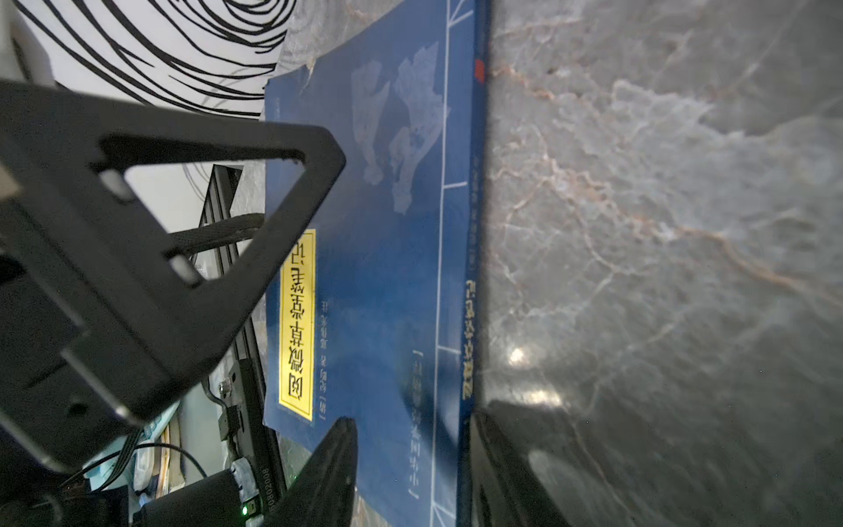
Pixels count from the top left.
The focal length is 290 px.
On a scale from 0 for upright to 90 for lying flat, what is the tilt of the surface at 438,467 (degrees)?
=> 85°.
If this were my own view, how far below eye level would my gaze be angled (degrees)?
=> 48°.
